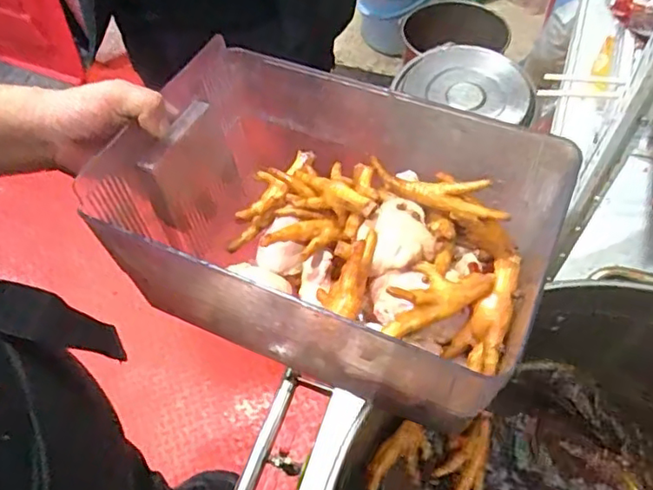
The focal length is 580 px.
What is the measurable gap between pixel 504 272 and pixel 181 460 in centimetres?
113.3

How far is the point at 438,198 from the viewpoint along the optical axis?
0.490 metres

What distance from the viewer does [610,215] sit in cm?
94.9

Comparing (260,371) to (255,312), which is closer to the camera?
(255,312)

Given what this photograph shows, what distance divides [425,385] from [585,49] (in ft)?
4.063

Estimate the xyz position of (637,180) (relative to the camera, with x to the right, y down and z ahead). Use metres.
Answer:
(0.510, -0.106, 0.958)

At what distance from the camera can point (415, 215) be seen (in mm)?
489

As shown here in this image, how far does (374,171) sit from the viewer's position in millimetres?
532

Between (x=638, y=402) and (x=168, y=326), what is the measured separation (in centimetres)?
112.9

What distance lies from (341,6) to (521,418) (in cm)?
62.6

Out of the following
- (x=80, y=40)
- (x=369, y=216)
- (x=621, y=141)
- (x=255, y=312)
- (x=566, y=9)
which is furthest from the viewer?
(x=80, y=40)

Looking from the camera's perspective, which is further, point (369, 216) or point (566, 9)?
point (566, 9)

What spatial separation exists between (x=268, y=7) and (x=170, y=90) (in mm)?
444

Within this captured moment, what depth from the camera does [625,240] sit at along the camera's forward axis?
92.7cm

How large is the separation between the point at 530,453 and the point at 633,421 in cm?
13.2

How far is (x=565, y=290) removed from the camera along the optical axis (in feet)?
1.795

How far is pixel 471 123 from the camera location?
1.520 ft

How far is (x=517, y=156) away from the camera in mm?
469

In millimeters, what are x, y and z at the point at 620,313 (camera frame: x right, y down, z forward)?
(280, 65, 563)

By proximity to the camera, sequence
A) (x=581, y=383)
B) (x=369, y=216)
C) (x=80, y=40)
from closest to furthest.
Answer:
(x=369, y=216) < (x=581, y=383) < (x=80, y=40)

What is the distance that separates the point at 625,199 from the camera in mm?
951

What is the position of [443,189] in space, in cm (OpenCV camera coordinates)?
(9.8, -4.7, 49.1)

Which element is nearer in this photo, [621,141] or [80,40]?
[621,141]
